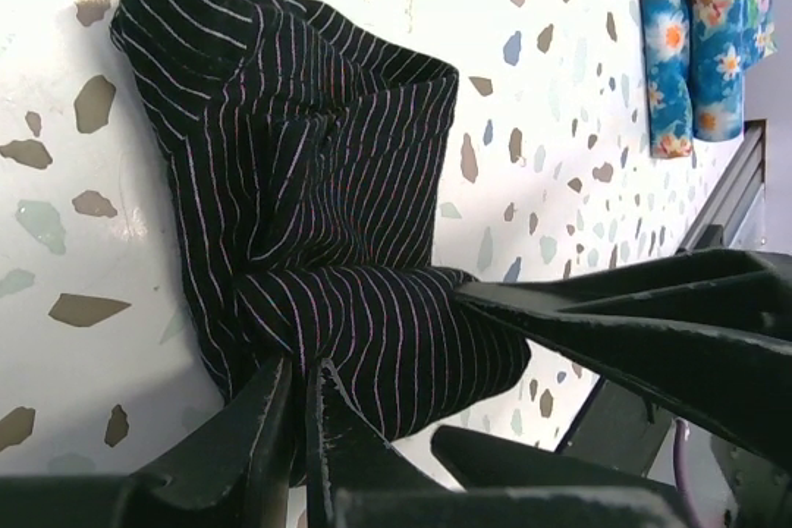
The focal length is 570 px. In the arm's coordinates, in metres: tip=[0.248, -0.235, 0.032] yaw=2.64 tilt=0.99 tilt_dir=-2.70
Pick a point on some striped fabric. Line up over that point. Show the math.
Striped fabric: pixel (301, 128)
Going straight down, the gripper lands at: (243, 349)
Gap right in the image ≈ -0.005 m, ignoring height (the point only appears right of the landing spot because of the viewpoint)
Gap up in the image ≈ 0.060 m
Image right, in the arm's axes = (cos(yaw), sin(yaw)) = (cos(2.64), sin(2.64)) = (-0.877, 0.481)
Image up, in the arm's axes = (-sin(yaw), cos(yaw)) = (-0.481, -0.877)
Move = gap right × image right + gap up × image up = -0.005 × (-0.877, 0.481) + 0.060 × (-0.481, -0.877) = (-0.024, -0.055) m
New position = tip + move = (0.248, -0.235) + (-0.024, -0.055) = (0.224, -0.290) m
Length of the move = √((-0.024)² + (-0.055)²) = 0.060 m
Already lined up (within 0.02 m)? 0.060 ≥ 0.02, so no
